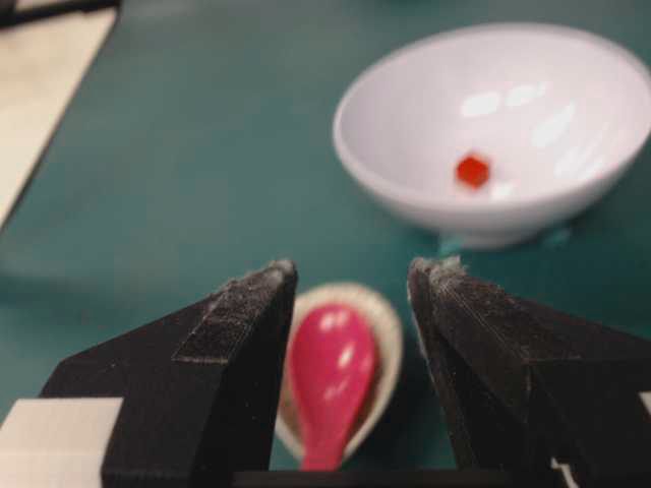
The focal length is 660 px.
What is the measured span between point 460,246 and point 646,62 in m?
0.21

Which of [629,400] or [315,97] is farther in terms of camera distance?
[315,97]

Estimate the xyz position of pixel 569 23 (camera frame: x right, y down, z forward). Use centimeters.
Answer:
(18.2, -16.9, 48.6)

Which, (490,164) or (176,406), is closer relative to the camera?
(176,406)

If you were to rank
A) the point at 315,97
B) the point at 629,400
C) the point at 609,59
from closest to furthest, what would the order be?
the point at 629,400 < the point at 609,59 < the point at 315,97

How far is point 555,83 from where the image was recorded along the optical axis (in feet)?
1.18

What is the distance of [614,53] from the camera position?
320 mm

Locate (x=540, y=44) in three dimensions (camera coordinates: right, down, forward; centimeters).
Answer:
(11.9, -11.4, 35.8)

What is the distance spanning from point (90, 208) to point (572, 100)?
304 millimetres

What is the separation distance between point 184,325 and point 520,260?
0.26 metres

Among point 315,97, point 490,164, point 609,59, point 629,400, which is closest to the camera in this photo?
point 629,400

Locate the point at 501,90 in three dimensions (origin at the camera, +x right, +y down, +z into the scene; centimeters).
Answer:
(10.2, -9.2, 37.2)

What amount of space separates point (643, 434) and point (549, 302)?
245 millimetres

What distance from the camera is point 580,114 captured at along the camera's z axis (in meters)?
0.35

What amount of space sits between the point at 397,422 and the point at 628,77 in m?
0.20

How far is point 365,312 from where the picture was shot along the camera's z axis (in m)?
0.31

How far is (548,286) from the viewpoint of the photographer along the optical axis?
317mm

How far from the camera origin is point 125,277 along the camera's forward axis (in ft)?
1.26

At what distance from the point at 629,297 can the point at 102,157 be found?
36.0cm

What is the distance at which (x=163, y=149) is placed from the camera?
471mm

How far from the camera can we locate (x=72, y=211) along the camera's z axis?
1.440 feet

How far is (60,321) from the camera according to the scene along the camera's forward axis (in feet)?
1.20

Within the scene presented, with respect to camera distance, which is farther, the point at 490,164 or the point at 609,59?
the point at 490,164
